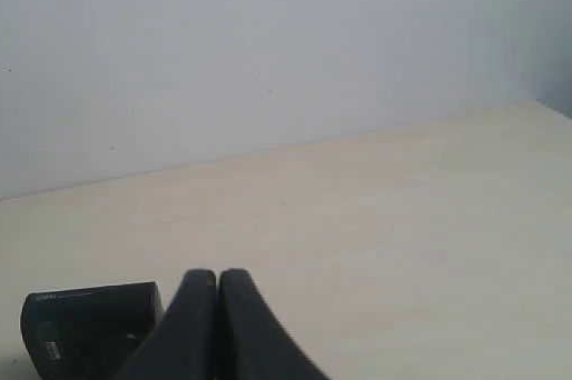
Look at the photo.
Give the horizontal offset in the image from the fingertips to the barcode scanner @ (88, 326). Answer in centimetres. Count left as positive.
+8.5
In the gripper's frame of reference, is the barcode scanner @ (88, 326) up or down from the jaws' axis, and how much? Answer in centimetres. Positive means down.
+16.5
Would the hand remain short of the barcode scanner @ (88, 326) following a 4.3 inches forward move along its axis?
yes
